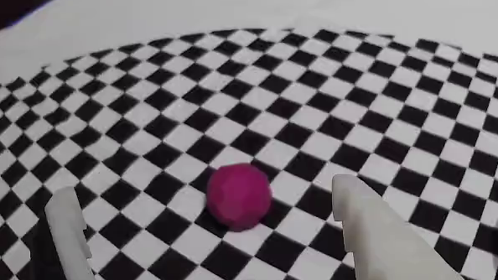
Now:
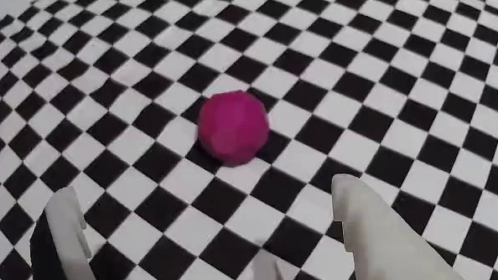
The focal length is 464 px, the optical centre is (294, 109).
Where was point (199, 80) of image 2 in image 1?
[206, 151]
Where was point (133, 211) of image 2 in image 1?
[147, 269]
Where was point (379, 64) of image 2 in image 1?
[374, 136]
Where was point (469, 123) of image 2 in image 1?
[458, 187]
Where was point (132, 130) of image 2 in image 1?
[144, 196]
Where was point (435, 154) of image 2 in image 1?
[425, 217]
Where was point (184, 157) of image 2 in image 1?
[194, 222]
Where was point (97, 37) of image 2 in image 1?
[108, 107]
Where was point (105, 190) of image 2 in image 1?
[119, 250]
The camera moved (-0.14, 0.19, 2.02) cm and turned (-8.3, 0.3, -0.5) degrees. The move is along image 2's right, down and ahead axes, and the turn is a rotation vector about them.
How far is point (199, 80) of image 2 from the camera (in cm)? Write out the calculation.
Match in image 1: (206, 151)
Lens distortion: small
With the camera's turn undone = (206, 151) rotated by (8.3, -0.3, 0.5) degrees = (204, 83)
Shift in x = 204 - 199 = 5 px, too small to triangulate
Depth by eye ≈ 26.5 cm
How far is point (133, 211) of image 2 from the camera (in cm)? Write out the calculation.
Match in image 1: (147, 269)
Lens distortion: too large to triangulate
Depth by eye ≈ 20.4 cm
